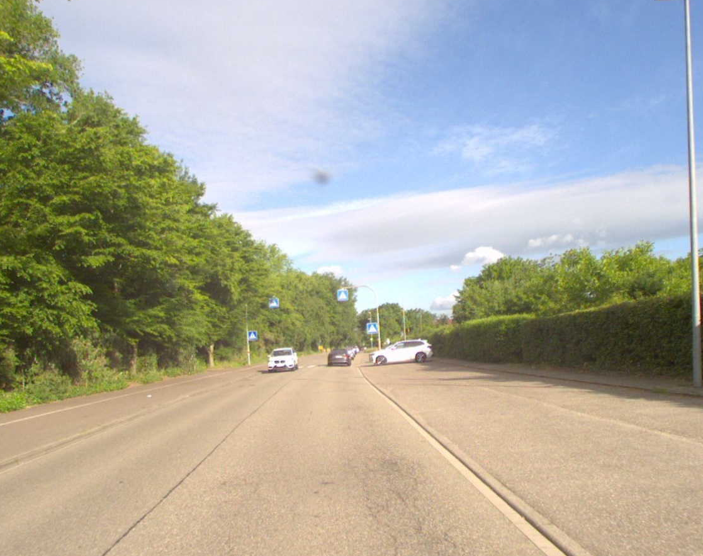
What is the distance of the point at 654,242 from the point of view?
2271 cm

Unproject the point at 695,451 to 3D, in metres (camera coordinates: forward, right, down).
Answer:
(7.03, 3.87, 1.97)

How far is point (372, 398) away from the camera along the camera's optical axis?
16.4 metres

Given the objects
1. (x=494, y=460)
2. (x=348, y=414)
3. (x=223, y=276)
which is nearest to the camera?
(x=494, y=460)

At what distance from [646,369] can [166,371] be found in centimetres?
2604

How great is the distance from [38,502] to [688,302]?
47.9 feet

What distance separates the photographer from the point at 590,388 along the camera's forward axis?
14.8 metres

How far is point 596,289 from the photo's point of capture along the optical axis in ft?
74.3

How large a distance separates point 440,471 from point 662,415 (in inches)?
192

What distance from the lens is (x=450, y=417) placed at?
1131 cm

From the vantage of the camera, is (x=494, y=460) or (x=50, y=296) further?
(x=50, y=296)

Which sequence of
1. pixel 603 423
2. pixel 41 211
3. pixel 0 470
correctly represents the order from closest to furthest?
pixel 0 470
pixel 603 423
pixel 41 211

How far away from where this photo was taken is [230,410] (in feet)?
48.3

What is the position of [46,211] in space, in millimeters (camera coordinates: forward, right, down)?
(19011, -9713, -2041)

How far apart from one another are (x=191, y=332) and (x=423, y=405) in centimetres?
2389

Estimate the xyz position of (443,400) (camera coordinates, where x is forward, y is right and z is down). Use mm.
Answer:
(14591, 2152, 2928)

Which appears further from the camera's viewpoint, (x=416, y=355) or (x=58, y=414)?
(x=416, y=355)

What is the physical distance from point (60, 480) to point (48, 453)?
2932 millimetres

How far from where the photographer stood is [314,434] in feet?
32.6

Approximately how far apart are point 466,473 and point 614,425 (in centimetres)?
359

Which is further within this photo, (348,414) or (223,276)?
(223,276)

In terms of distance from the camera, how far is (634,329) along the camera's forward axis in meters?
18.0

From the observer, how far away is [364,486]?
6270 millimetres
